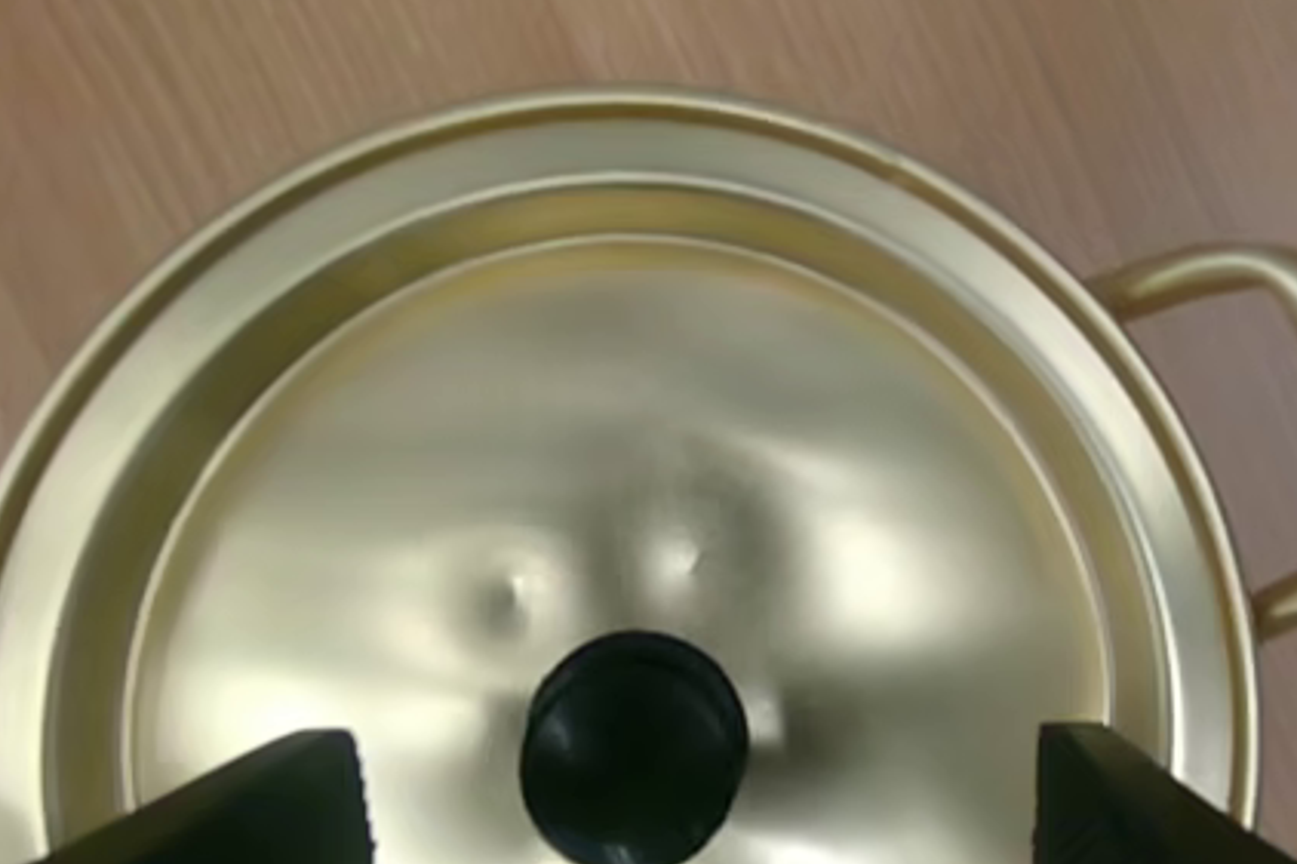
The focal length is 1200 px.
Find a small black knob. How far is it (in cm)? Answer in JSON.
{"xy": [634, 751], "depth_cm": 13.3}
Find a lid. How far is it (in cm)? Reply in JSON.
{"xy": [573, 422], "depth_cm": 16.8}
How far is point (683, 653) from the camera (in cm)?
14.1
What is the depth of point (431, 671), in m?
0.163
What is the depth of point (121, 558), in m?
0.159
